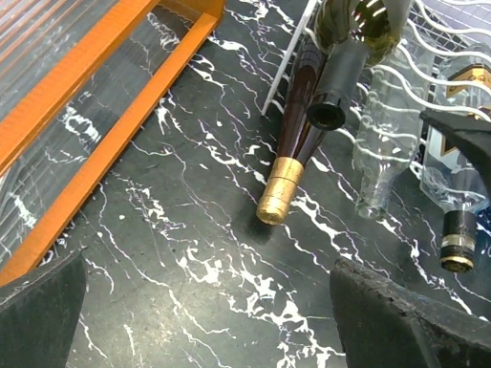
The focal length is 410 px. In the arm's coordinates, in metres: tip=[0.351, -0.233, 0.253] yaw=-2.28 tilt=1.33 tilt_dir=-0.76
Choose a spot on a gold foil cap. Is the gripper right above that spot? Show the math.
Gold foil cap: at (288, 168)
Going straight down, the gripper lands at: (157, 351)
Gap right in the image ~ 0.112 m
Gap up in the image ~ 0.163 m
Image right, in the arm's axes = (cos(yaw), sin(yaw)) = (cos(-2.28), sin(-2.28)) = (-0.651, -0.759)
Image up, in the arm's axes = (-sin(yaw), cos(yaw)) = (0.759, -0.651)
Move = gap right * image right + gap up * image up = 0.112 * (-0.651, -0.759) + 0.163 * (0.759, -0.651) = (0.051, -0.191) m
Goal = tip + move = (0.351, -0.233) + (0.051, -0.191) = (0.402, -0.424) m
Length of the move = sqrt(0.051**2 + (-0.191)**2) = 0.198 m
Lined up (within 0.02 m)? 0.198 >= 0.02, so no
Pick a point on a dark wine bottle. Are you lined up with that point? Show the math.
Dark wine bottle: at (301, 136)
Going straight down, the gripper lands at: (157, 351)
Gap right in the image ~ 0.128 m
Gap up in the image ~ 0.201 m
Image right, in the arm's axes = (cos(yaw), sin(yaw)) = (cos(-2.28), sin(-2.28)) = (-0.651, -0.759)
Image up, in the arm's axes = (-sin(yaw), cos(yaw)) = (0.759, -0.651)
Move = gap right * image right + gap up * image up = 0.128 * (-0.651, -0.759) + 0.201 * (0.759, -0.651) = (0.069, -0.228) m
Goal = tip + move = (0.351, -0.233) + (0.069, -0.228) = (0.420, -0.461) m
Length of the move = sqrt(0.069**2 + (-0.228)**2) = 0.238 m
Lined up (within 0.02 m)? 0.238 >= 0.02, so no
